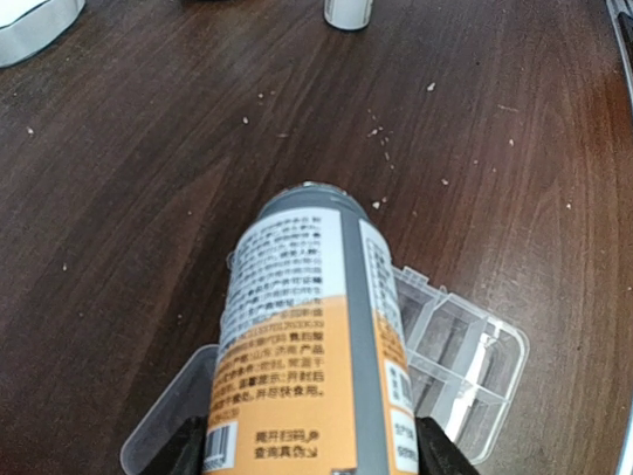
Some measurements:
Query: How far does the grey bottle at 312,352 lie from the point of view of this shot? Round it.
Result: 8 cm from the camera.
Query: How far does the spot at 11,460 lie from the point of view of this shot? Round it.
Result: 13 cm from the camera.
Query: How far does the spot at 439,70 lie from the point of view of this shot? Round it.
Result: 25 cm from the camera.
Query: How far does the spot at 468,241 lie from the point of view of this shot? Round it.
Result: 20 cm from the camera.
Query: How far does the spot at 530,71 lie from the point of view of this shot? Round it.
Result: 26 cm from the camera.
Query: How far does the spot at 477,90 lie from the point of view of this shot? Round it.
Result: 25 cm from the camera.
